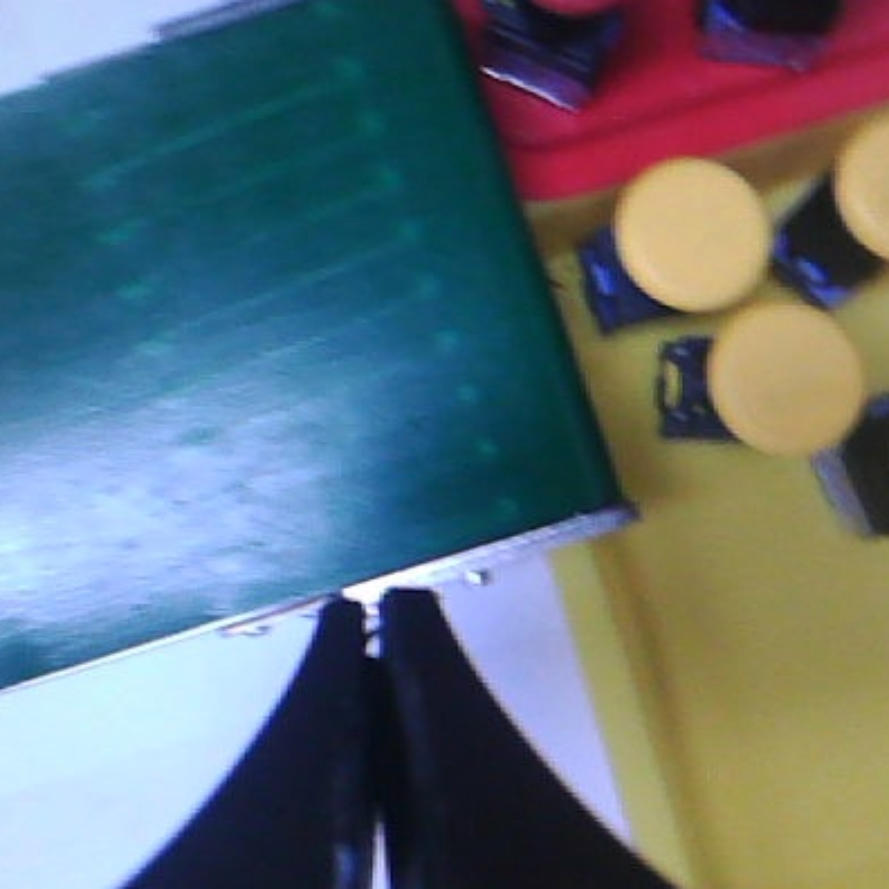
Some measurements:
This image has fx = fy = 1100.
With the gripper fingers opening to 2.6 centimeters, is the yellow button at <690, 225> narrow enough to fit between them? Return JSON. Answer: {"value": false}
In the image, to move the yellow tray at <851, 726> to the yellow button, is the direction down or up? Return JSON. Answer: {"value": "up"}
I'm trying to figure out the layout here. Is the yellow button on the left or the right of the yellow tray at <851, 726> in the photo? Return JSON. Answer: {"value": "left"}
